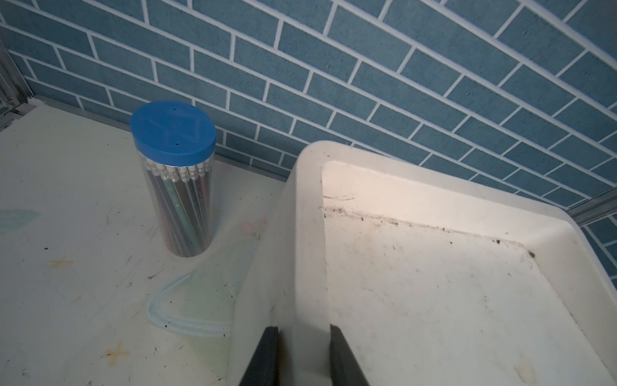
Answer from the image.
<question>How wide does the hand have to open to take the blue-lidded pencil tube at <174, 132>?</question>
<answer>2.6 in</answer>
